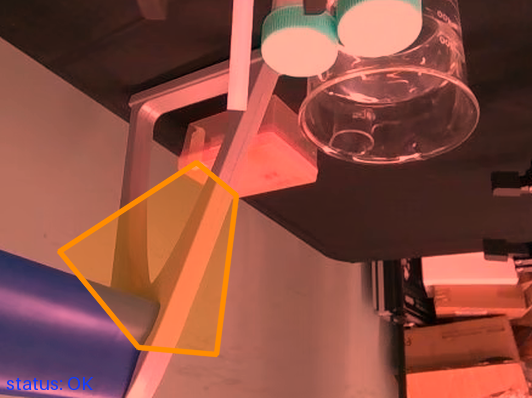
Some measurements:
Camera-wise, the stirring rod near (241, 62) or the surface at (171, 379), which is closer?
stirring rod near (241, 62)
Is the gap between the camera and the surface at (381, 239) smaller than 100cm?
yes
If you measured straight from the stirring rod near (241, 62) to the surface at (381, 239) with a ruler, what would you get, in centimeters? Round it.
63
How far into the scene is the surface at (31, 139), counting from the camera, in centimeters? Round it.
69
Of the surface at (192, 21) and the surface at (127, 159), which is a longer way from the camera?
surface at (127, 159)
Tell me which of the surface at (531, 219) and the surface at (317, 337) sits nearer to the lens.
surface at (531, 219)
